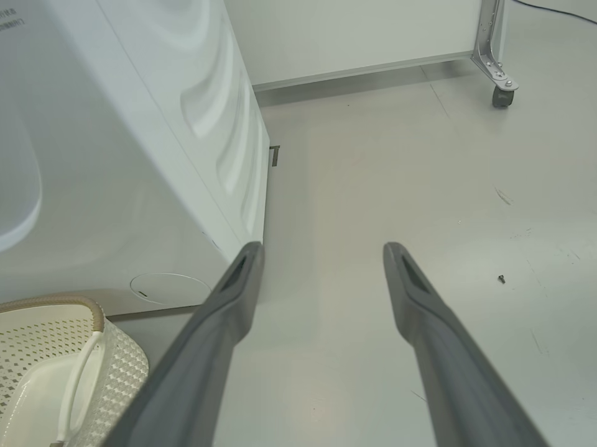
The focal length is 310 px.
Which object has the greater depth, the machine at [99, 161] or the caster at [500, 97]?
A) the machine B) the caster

B

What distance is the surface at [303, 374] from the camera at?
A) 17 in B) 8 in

A

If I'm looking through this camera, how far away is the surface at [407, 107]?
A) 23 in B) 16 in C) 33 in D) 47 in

C

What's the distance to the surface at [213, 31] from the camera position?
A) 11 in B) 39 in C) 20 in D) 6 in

C

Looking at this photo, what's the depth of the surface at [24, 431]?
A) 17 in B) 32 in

A

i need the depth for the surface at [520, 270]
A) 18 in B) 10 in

A

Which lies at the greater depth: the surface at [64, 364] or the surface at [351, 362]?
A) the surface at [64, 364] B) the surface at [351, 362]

A

